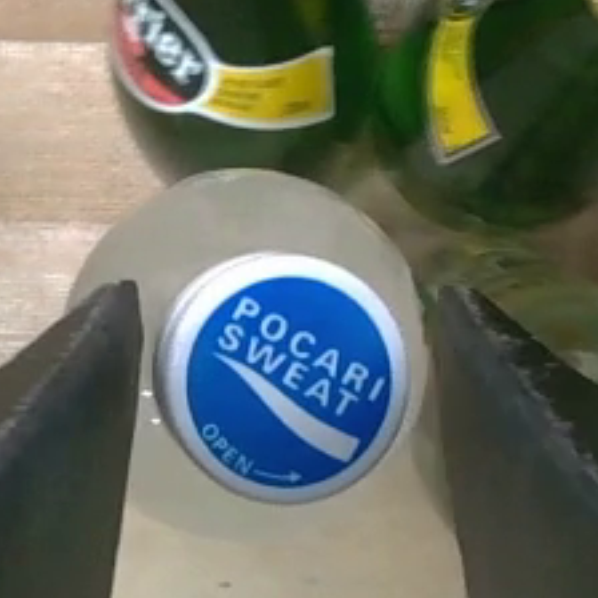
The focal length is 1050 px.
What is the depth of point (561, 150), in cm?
22.1
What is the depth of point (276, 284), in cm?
12.5
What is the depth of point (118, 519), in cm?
12.9
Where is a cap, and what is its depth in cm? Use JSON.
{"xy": [278, 383], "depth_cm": 12.4}
